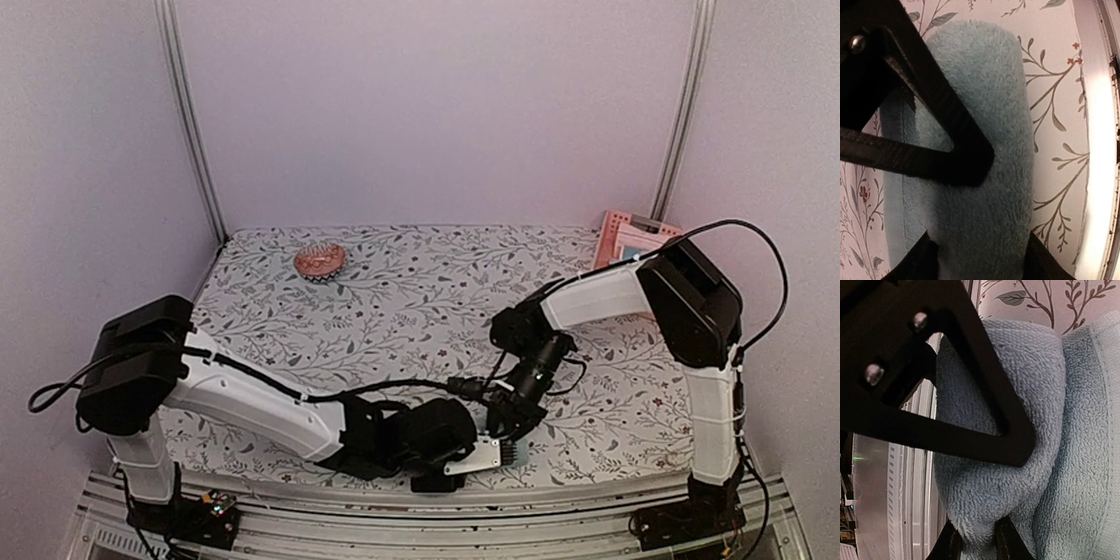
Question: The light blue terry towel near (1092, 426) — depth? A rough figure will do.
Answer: approximately 8 cm

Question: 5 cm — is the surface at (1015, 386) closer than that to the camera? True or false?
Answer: false

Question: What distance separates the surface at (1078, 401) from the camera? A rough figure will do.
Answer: approximately 9 cm

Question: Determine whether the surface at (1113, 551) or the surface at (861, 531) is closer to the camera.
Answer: the surface at (1113, 551)

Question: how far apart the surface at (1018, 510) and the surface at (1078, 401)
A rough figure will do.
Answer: approximately 6 cm

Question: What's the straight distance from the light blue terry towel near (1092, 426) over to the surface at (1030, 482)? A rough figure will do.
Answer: approximately 4 cm

